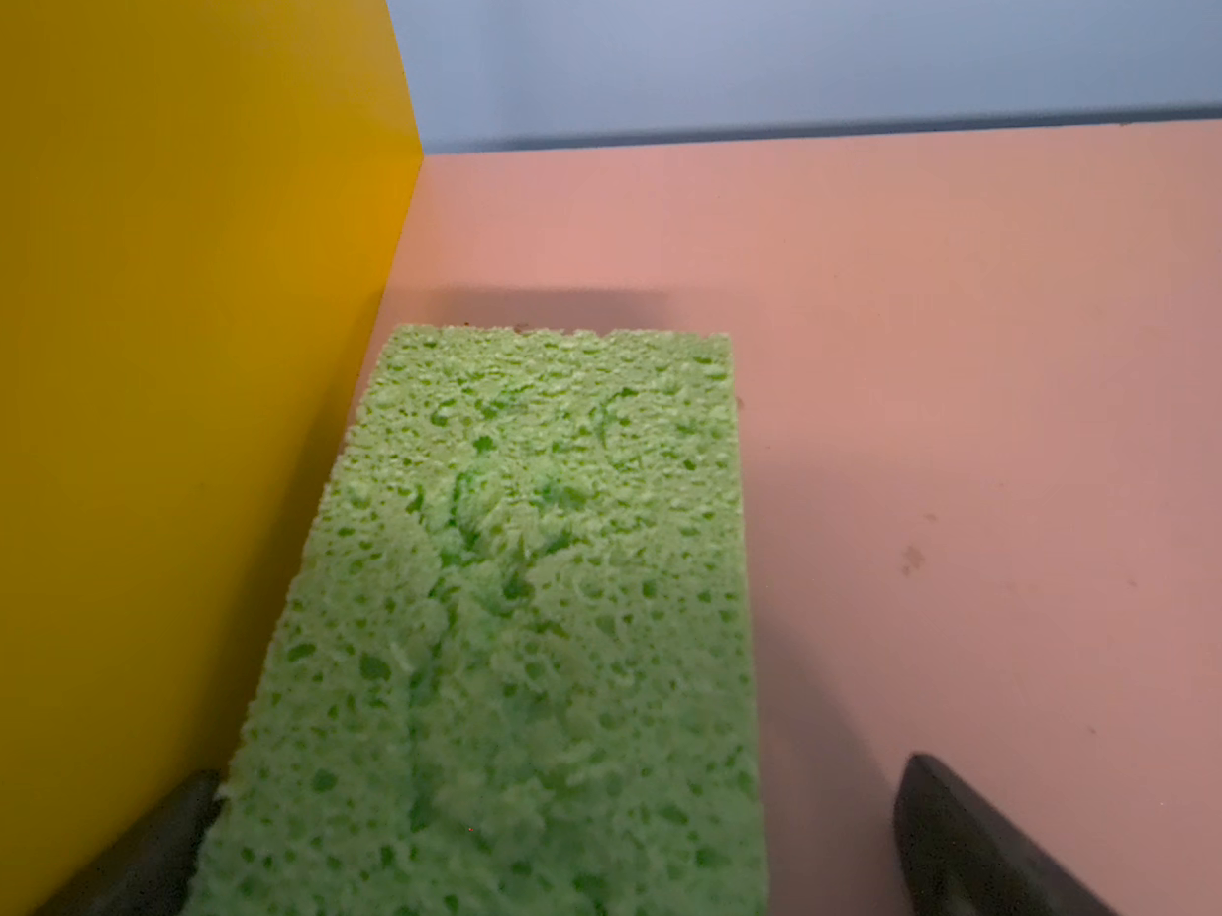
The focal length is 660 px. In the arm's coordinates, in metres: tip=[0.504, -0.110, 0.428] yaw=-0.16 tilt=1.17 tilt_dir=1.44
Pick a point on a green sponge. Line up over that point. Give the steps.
Green sponge: pixel (492, 767)
Going straight down, the gripper lands at: (547, 799)
Offset right in the picture ≈ -0.006 m
Offset up in the picture ≈ 0.000 m
Picture right, in the arm's axes = (cos(yaw), sin(yaw)) = (cos(-0.16), sin(-0.16)) = (0.987, -0.159)
Picture up, in the arm's axes = (-sin(yaw), cos(yaw)) = (0.159, 0.987)
Move = offset right * picture right + offset up * picture up = -0.006 * (0.987, -0.159) + 0.000 * (0.159, 0.987) = (-0.006, 0.001) m
Target = tip + move = (0.504, -0.110) + (-0.006, 0.001) = (0.498, -0.109) m
Length of the move = sqrt((-0.006)^2 + 0.001^2) = 0.006 m
Lined up before moving (within 0.02 m)? 0.006 < 0.02, so yes
